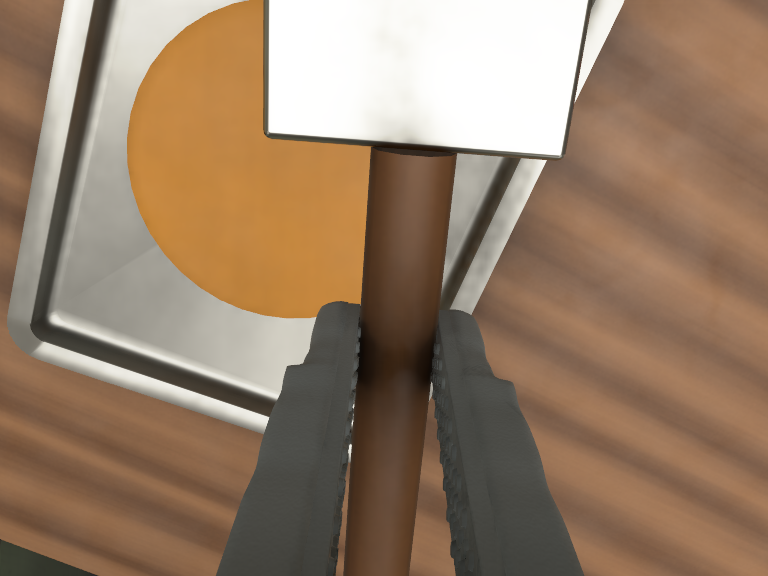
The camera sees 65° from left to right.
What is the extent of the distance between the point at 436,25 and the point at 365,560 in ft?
0.462

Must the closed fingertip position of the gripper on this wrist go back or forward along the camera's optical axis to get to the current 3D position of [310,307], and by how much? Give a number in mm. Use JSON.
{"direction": "forward", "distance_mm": 139}

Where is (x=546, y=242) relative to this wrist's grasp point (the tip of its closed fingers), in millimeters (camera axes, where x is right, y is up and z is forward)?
(79, 36, 140)

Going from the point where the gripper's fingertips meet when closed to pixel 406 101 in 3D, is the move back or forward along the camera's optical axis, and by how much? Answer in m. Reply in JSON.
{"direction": "back", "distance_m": 0.033}

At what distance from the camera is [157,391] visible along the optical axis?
322 millimetres

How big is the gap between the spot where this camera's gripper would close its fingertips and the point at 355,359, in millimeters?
32

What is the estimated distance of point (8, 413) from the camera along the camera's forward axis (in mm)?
349

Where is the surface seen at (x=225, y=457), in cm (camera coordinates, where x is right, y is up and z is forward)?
(-9.4, -10.0, 35.8)

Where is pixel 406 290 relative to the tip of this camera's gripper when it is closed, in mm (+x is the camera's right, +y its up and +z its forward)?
(2, 12, -26)

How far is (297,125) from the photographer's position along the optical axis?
0.137 meters

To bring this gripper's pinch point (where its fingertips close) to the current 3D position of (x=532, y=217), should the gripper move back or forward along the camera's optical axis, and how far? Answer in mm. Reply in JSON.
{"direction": "forward", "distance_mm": 136}

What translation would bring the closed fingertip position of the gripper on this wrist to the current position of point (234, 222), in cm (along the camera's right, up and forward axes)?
(-7.5, 4.4, 12.3)

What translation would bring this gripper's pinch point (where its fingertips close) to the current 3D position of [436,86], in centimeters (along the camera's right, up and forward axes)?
(0.8, 5.7, -3.4)

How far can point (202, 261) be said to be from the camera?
0.978 ft

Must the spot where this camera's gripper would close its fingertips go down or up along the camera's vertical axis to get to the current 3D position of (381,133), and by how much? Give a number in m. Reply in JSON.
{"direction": "up", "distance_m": 0.048}

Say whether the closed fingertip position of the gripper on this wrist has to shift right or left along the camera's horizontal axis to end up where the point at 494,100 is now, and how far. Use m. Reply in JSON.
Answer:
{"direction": "right", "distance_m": 0.021}

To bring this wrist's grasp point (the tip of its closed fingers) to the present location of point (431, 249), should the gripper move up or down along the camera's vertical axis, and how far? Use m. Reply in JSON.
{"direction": "up", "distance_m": 0.022}

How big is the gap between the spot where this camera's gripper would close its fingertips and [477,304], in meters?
0.160

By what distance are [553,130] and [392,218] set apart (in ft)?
0.136
